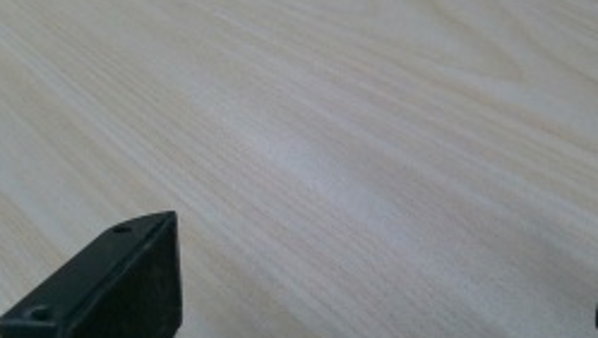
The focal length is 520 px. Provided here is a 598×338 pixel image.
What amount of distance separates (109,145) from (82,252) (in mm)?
96

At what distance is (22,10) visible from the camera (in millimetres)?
210

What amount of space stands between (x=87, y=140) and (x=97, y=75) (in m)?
0.028

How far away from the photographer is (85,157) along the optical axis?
16.4 centimetres

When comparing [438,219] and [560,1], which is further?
[560,1]

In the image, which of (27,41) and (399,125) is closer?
(399,125)

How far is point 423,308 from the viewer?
124mm

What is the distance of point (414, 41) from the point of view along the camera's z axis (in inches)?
6.99

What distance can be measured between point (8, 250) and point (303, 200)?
0.270 feet

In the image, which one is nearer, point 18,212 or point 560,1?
point 18,212

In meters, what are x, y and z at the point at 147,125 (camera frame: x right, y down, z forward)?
(-0.047, -0.013, 0.169)

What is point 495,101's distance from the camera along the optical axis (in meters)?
0.159

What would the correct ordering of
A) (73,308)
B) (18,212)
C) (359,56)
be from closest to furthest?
(73,308) < (18,212) < (359,56)

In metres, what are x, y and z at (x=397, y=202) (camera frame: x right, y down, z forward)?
(0.027, 0.009, 0.142)

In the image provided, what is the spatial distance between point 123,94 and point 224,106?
0.035m

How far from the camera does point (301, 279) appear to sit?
133mm

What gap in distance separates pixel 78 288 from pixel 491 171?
0.114m

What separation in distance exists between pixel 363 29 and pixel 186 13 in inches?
2.61

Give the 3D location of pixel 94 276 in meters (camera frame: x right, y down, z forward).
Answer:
(-0.027, 0.014, 0.070)

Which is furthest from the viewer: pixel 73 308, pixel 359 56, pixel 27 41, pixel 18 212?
pixel 27 41

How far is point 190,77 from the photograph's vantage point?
179mm

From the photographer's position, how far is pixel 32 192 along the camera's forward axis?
0.522 feet

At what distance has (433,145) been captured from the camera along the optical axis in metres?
0.152
